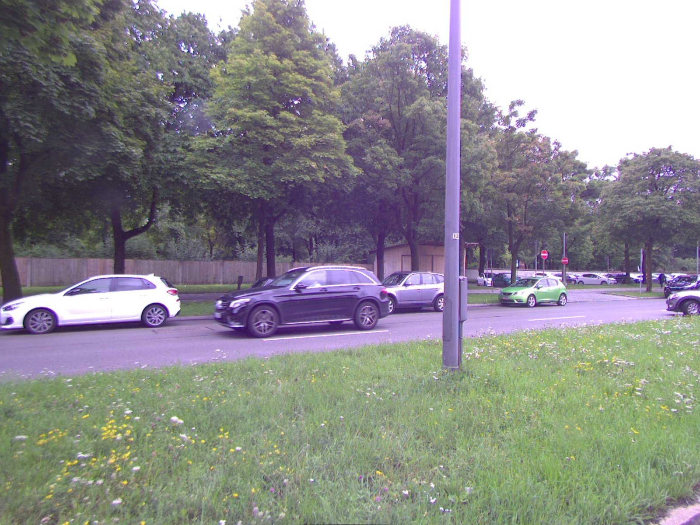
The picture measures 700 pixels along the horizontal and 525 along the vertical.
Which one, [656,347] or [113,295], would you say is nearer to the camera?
[656,347]

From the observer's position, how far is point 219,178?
570 inches

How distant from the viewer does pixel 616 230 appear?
34.9 meters

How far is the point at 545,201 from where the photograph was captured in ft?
79.2

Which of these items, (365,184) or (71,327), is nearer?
(71,327)

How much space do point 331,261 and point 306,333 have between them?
29980 mm

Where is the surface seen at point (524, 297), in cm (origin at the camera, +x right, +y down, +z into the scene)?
(845, 165, 2093)

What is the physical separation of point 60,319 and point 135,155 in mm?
5459

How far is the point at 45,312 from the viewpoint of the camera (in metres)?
10.8

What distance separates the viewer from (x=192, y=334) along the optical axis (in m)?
9.89

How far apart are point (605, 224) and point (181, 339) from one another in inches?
1400

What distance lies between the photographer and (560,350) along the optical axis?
670 centimetres

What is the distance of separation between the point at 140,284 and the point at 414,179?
47.2 feet

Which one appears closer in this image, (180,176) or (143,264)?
(180,176)

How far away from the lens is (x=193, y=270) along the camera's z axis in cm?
3327

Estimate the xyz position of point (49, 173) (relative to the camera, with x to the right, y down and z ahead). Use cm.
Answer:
(-1168, -333, 1672)

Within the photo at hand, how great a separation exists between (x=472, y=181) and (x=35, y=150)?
1682 centimetres

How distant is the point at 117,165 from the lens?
38.8ft

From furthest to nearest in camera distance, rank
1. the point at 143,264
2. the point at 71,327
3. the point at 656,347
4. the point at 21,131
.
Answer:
the point at 143,264, the point at 71,327, the point at 21,131, the point at 656,347

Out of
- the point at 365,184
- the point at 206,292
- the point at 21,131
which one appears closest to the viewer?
the point at 21,131

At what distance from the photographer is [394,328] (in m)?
11.0

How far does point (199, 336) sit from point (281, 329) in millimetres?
2019

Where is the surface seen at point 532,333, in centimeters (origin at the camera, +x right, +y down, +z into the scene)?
(340, 127, 805)
